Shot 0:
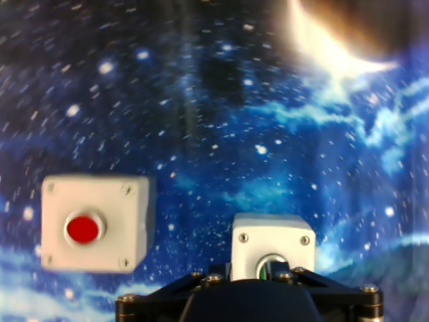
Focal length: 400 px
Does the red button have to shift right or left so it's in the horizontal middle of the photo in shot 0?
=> right
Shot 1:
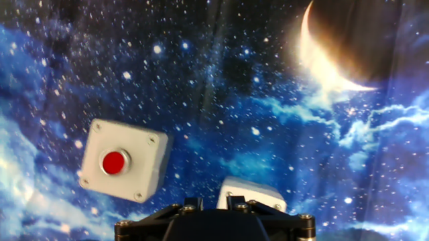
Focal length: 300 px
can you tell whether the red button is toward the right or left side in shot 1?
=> left
